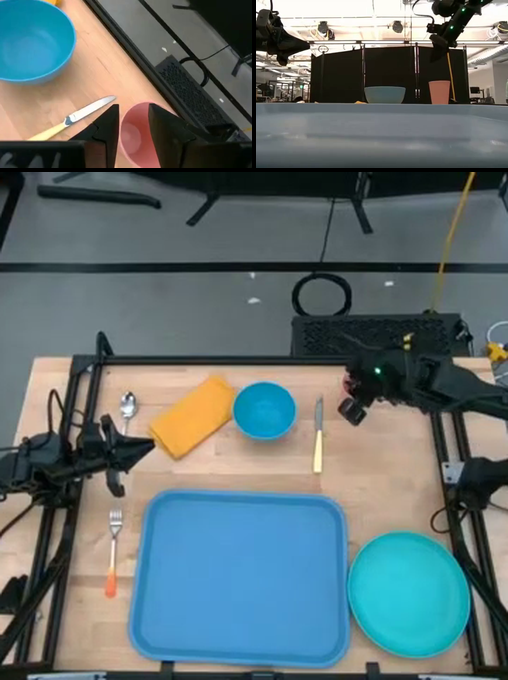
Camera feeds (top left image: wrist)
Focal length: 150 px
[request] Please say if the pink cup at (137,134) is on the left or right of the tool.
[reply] Right
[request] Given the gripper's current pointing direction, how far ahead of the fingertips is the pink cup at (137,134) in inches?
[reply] 5.3 inches
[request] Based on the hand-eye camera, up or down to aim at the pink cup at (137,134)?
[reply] Down
